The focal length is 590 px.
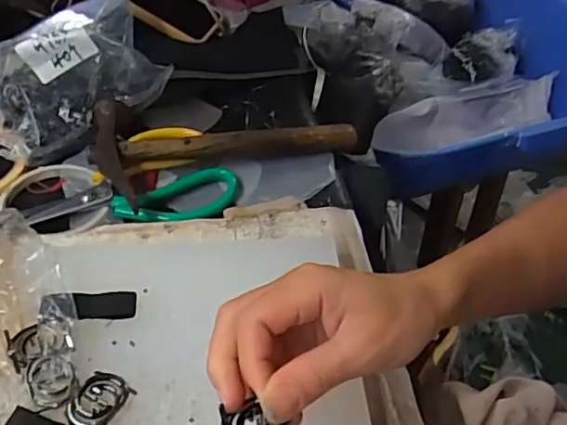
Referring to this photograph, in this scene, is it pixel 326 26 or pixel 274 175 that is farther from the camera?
pixel 326 26

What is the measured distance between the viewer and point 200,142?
1.652ft

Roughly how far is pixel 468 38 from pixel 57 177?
2.404 feet

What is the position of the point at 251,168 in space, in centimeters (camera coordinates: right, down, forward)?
(-2.9, -3.9, 52.2)

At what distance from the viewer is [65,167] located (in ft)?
1.667

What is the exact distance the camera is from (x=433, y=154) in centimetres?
68.7

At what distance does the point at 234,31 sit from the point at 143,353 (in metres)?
0.424

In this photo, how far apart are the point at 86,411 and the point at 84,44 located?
1.073 feet

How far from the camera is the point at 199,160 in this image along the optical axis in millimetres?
513

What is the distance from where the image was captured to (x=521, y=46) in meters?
1.007

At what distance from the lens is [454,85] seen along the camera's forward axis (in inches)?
35.61

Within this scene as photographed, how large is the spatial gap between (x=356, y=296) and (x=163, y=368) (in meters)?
0.132

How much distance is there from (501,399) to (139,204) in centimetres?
33.5

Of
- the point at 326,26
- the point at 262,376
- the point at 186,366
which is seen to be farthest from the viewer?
the point at 326,26

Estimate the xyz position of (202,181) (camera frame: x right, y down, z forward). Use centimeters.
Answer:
(-7.0, -2.7, 50.5)

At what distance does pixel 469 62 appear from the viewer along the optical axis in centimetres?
94.5

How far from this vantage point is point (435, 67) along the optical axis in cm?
98.5

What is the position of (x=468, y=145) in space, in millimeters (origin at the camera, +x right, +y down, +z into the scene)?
(223, -81, 707)

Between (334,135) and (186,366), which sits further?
(334,135)

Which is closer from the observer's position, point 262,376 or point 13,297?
point 262,376

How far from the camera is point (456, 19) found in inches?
41.56

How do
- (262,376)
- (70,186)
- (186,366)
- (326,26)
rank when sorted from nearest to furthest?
(262,376) → (186,366) → (70,186) → (326,26)

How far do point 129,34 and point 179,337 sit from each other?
31.7 centimetres
